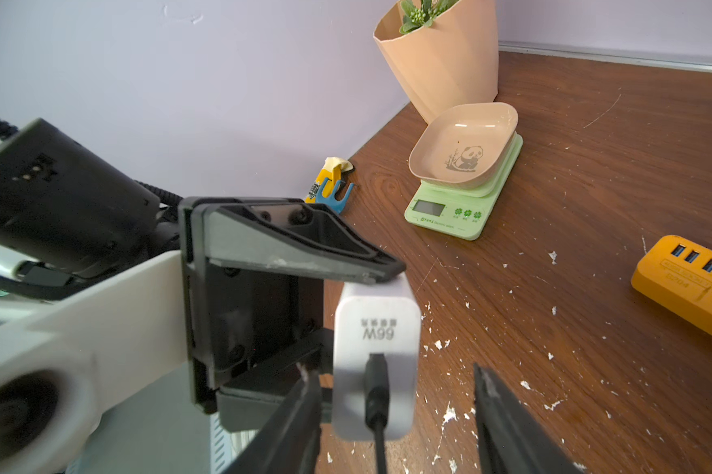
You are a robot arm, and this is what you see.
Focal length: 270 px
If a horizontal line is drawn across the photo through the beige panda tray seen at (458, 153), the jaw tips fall below it.
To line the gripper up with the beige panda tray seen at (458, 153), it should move 10.5 centimetres right and 0.2 centimetres up.
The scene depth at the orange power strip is 22.4 centimetres.
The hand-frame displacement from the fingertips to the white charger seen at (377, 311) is 0.4 centimetres left, 2.7 centimetres up and 0.6 centimetres forward.
